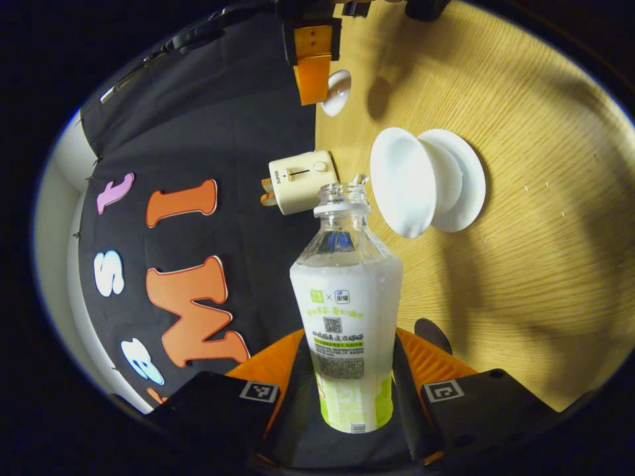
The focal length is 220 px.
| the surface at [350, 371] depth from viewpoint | 4 in. |
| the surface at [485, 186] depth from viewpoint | 5 in. |
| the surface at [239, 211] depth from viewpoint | 27 in. |
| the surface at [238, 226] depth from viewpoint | 27 in. |
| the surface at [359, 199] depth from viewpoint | 4 in. |
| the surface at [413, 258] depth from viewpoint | 11 in. |
